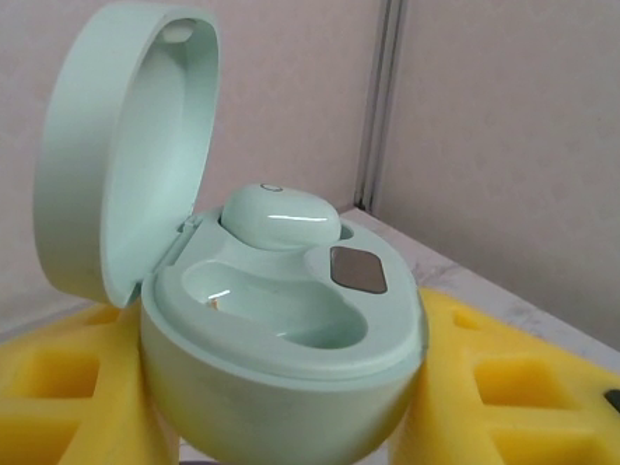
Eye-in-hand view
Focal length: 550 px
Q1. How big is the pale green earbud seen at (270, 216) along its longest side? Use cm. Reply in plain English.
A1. 2.0 cm.

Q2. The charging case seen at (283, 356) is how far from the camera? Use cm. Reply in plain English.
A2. Estimated at 5.9 cm.

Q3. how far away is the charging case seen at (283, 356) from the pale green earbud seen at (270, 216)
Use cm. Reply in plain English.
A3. It's about 3.4 cm.

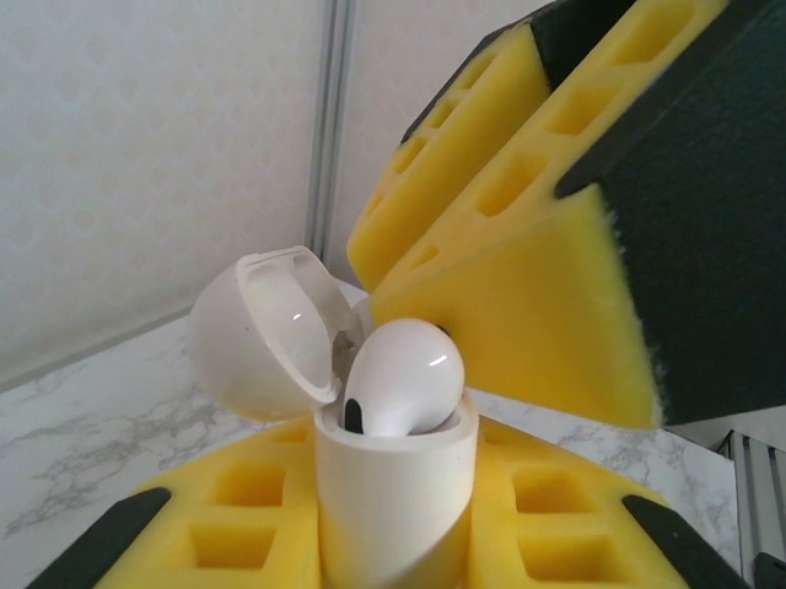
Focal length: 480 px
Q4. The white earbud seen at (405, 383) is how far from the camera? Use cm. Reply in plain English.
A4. Estimated at 6.4 cm.

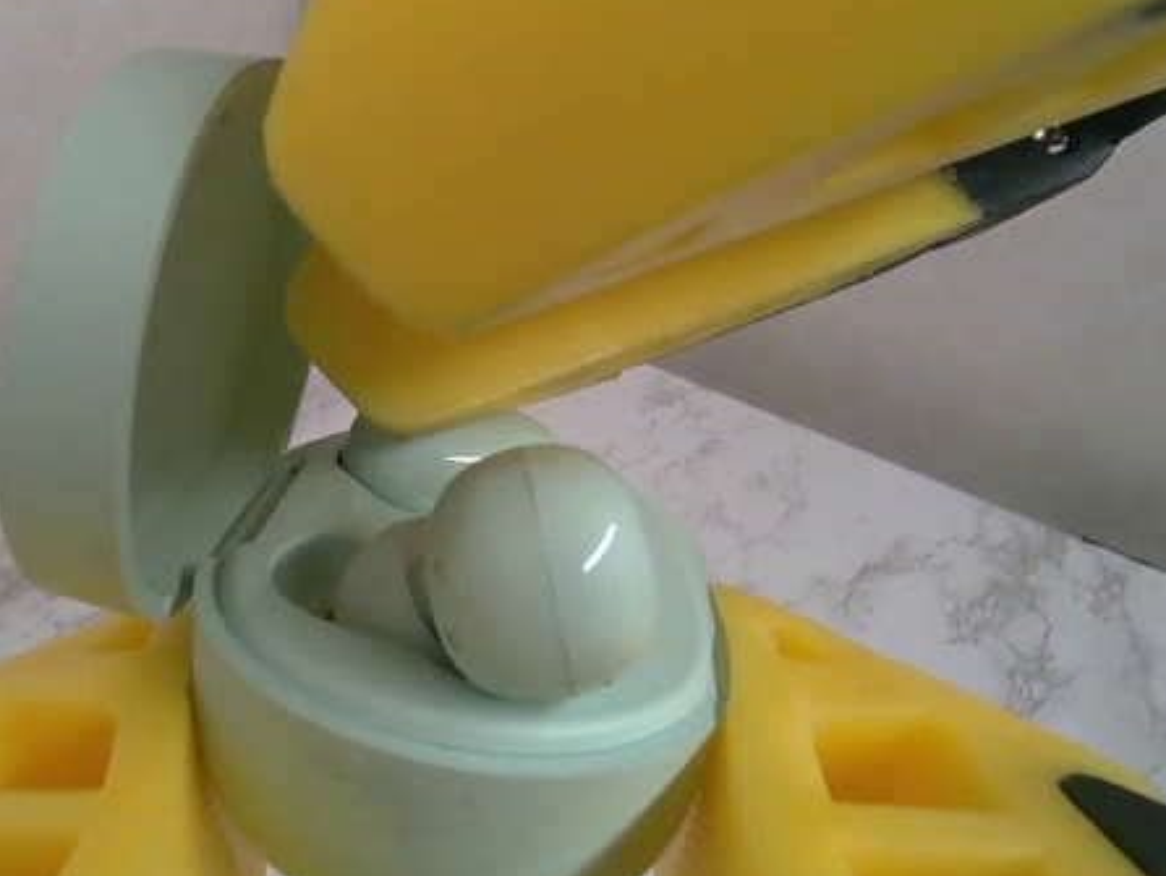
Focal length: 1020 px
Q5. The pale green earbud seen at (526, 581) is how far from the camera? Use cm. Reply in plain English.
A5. Estimated at 6.6 cm.

